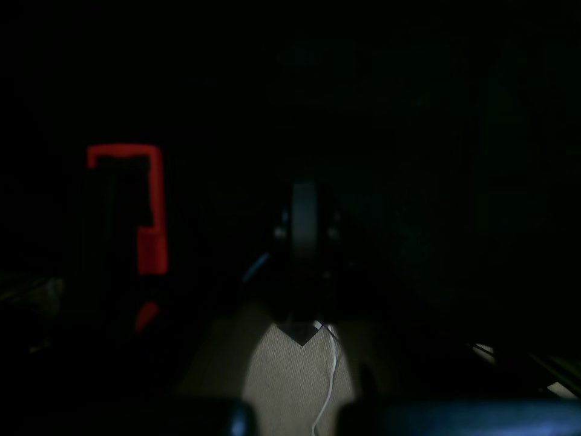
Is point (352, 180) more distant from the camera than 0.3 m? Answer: No
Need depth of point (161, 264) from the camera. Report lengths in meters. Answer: 0.143 m
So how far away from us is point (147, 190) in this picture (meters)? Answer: 0.136 m
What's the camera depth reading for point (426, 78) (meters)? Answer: 0.135 m
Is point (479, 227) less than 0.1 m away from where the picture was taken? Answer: No
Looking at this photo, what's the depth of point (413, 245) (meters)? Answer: 0.141 m
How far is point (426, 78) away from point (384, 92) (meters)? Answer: 0.019 m
